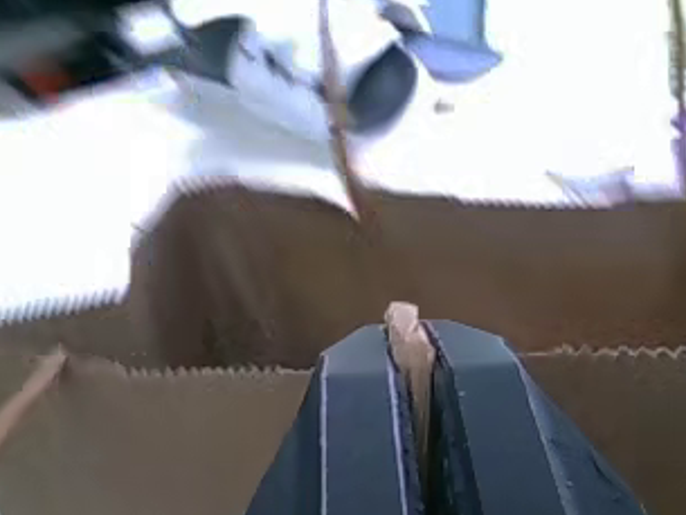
Could you estimate how far pixel <214, 329> is from the camera?
The scene depth at pixel <214, 329> is 21.9 centimeters.
What's the depth of pixel <142, 124> in this frame?
The camera sees pixel <142, 124> at a depth of 72.5 centimeters.
How far is pixel <309, 226> from where the picture was taken?
The scene depth at pixel <309, 226> is 21.3 centimeters.
Quick check: how far is pixel <502, 444> from pixel <214, 329>?
Pixel <502, 444> and pixel <214, 329> are 15.4 centimeters apart.
Tell me if pixel <228, 329> is farther away than pixel <502, 444>. True or false?
True
